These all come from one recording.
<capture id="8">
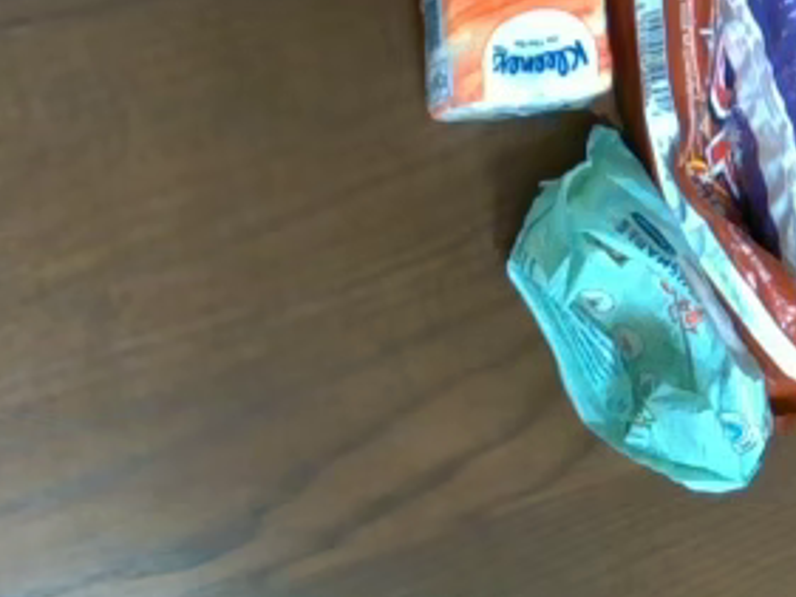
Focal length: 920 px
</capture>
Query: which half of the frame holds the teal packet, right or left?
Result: right
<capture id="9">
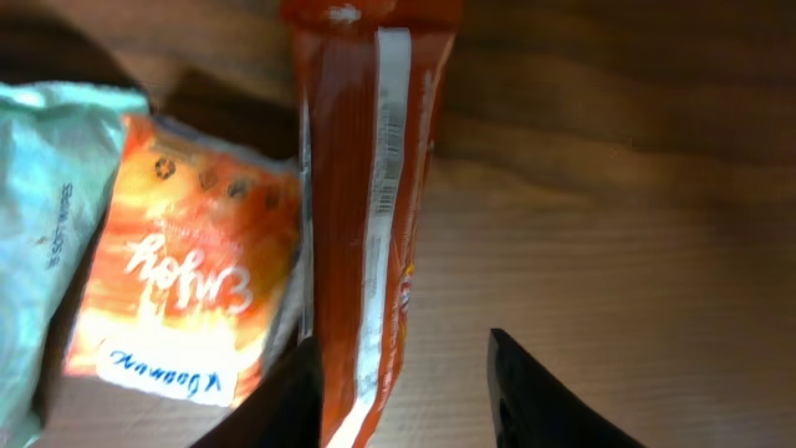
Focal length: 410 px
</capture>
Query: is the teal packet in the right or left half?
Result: left
